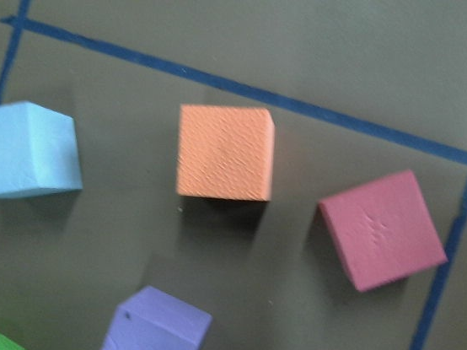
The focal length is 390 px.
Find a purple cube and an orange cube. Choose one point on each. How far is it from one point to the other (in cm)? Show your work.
Purple cube: at (156, 333), depth ~ 26.9 cm
Orange cube: at (225, 159), depth ~ 26.1 cm
Offset in the image plane ~ 12.8 cm
Depth offset = 26.9 - 26.1 = 0.8 cm
Distance = sqrt(offset in the image plane**2 + depth offset**2) = sqrt(12.8**2 + 0.8**2) = 12.8 cm
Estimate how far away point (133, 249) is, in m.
0.331
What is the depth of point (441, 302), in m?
0.303
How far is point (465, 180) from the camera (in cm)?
30.0
